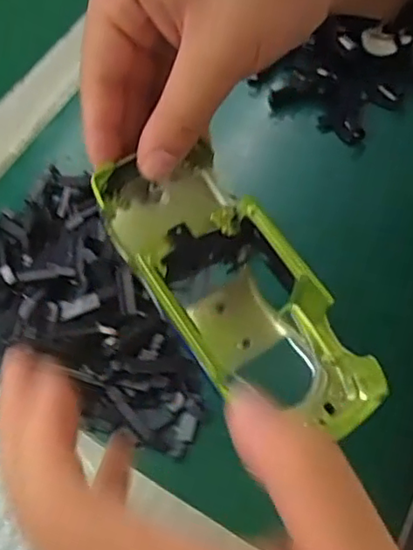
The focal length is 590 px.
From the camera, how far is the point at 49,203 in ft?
1.194

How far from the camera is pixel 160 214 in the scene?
0.250 metres

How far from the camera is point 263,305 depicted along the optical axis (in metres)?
0.251

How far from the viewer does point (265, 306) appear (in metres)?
0.251

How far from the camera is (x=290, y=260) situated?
0.232 m

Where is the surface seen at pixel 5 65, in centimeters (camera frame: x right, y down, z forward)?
(-18.3, -18.9, 53.0)

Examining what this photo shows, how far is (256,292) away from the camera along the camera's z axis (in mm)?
253

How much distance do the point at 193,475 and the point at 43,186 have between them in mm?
204

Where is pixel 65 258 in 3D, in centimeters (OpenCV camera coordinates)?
(-8.1, -0.9, 33.2)

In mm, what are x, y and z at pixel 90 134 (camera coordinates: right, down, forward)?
(-46, -55, 232)

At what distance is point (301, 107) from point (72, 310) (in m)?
0.199

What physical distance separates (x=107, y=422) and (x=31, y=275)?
0.096 meters

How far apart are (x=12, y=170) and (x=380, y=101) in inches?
9.51

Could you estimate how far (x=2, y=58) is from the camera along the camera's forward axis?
0.530m

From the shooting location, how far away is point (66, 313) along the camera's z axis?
0.316 m

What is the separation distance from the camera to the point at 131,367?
29.8cm

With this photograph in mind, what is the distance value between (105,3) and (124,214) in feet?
0.256
